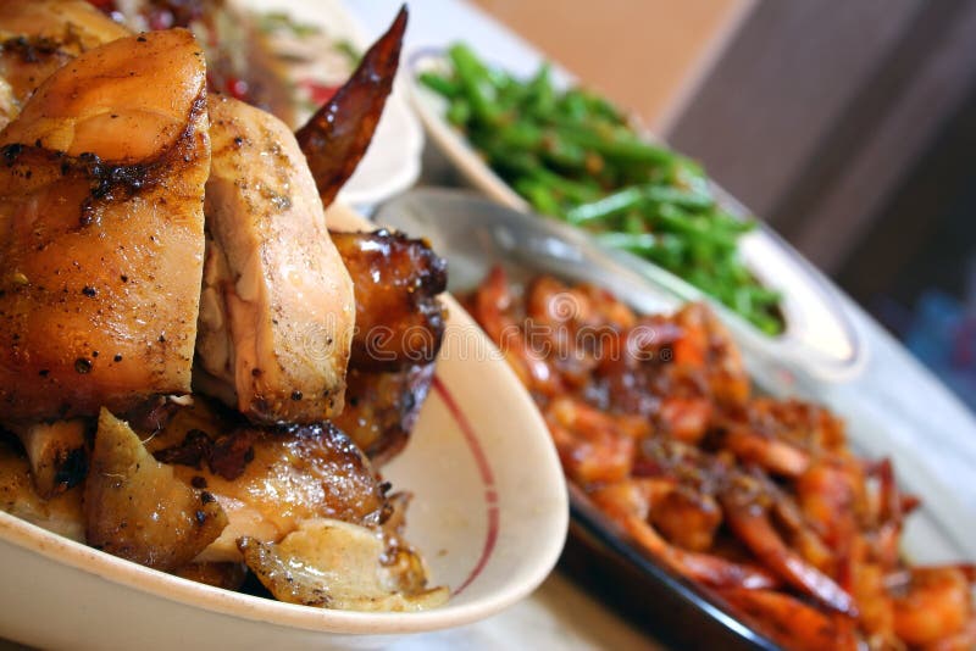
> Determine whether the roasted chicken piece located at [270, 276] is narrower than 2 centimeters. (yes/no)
No.
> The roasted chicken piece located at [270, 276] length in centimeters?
8.8 centimeters.
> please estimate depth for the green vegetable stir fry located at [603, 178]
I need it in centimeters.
76.3 centimeters.
